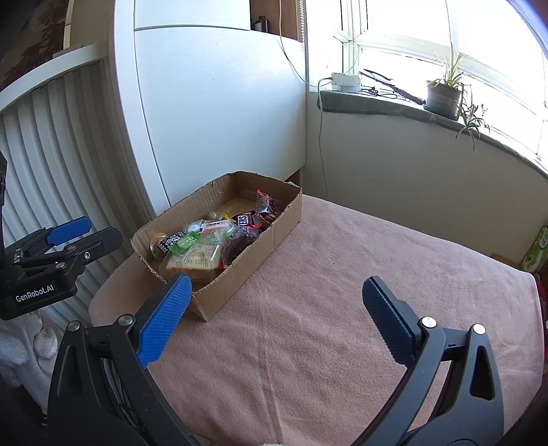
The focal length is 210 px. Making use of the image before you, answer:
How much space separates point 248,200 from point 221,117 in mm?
202

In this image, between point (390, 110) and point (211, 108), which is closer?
point (211, 108)

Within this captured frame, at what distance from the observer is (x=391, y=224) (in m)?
0.362

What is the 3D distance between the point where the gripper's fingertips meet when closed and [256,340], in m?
0.134

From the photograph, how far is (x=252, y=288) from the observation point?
272 mm

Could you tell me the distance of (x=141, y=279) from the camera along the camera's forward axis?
0.905ft

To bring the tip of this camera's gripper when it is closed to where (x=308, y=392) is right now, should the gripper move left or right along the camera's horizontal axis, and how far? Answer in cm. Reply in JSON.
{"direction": "right", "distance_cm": 3.3}

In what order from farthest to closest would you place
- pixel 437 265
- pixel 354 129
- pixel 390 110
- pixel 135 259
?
pixel 354 129
pixel 390 110
pixel 135 259
pixel 437 265

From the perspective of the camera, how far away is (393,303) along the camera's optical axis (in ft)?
0.248

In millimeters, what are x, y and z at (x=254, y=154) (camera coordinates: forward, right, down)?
(579, -57, -174)

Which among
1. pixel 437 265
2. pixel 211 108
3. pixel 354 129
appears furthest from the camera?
pixel 354 129

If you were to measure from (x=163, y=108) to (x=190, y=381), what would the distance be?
412 millimetres

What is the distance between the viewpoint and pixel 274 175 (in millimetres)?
706

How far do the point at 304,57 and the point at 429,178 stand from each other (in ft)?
2.053

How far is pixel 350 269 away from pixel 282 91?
0.562m

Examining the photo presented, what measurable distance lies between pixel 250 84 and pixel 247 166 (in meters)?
0.227

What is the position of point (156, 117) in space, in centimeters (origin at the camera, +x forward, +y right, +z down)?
(29.8, -20.8, -17.3)

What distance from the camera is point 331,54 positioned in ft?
2.465

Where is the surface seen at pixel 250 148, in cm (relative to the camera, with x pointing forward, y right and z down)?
(55.8, -6.5, -18.4)

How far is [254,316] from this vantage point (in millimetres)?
237

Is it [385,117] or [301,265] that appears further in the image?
[385,117]

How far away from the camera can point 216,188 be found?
40.7cm

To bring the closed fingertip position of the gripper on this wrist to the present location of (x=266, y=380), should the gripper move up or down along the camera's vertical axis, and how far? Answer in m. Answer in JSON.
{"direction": "down", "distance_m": 0.135}

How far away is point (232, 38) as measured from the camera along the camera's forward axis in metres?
0.348

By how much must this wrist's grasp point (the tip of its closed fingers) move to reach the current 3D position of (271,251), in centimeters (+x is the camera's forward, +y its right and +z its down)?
(18.8, -0.6, 1.7)

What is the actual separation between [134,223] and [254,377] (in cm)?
45.3

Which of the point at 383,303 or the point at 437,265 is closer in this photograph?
the point at 383,303
